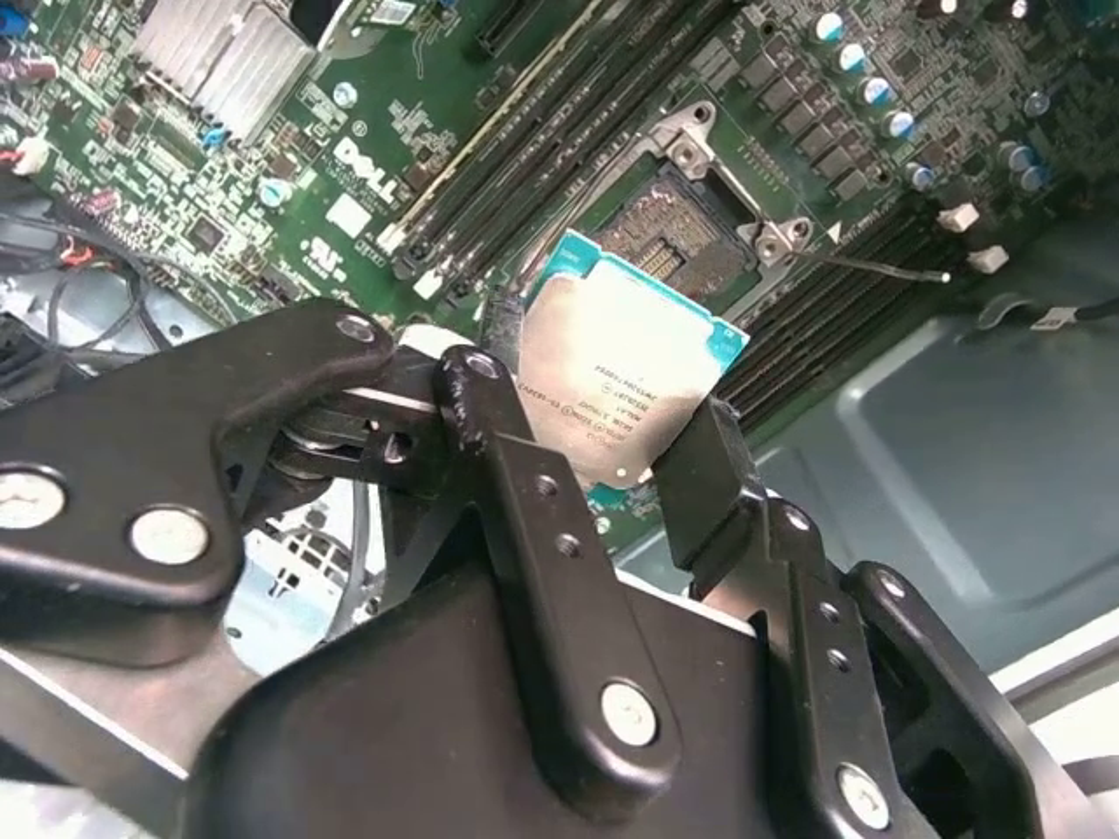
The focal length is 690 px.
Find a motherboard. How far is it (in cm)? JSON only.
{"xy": [801, 161], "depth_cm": 24.7}
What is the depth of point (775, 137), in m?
0.243
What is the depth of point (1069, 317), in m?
0.222
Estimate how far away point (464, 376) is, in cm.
10.7
